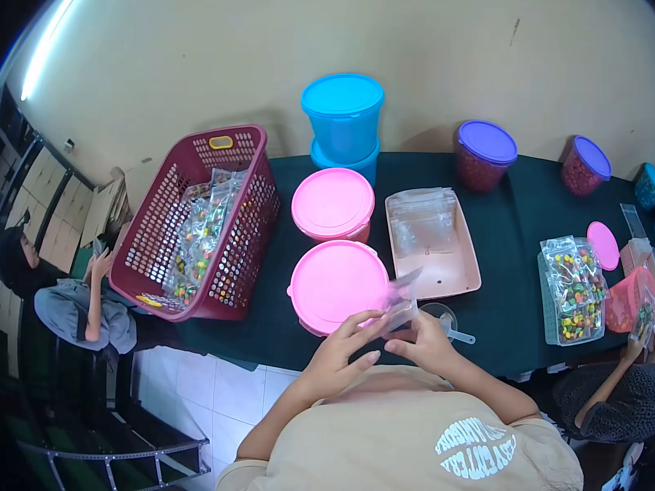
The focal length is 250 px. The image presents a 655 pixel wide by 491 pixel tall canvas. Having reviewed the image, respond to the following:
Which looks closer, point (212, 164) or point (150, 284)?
point (150, 284)

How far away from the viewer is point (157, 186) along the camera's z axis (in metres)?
0.696

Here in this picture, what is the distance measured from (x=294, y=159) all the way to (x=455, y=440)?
102.5cm

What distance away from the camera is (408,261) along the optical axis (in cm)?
70.0

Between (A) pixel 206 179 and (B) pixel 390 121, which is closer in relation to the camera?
(B) pixel 390 121

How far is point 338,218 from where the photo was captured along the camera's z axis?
611mm

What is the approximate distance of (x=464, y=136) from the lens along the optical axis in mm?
643

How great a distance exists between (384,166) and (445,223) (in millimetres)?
418

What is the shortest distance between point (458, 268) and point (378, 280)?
1.082 ft

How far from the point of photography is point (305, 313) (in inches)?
20.51

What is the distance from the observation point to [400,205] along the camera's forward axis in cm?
70.0

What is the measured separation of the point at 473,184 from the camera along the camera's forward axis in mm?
750

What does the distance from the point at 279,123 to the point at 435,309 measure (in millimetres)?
830

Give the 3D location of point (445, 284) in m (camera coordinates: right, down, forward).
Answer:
(0.335, 0.110, 0.653)

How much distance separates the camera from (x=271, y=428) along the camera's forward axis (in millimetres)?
309

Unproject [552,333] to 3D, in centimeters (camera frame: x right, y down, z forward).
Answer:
(61.4, 24.6, 44.8)

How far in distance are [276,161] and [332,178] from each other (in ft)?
1.471

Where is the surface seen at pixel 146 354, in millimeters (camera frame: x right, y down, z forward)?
(-1596, 916, 1593)

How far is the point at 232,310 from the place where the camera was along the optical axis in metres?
0.634

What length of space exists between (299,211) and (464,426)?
57.5 cm
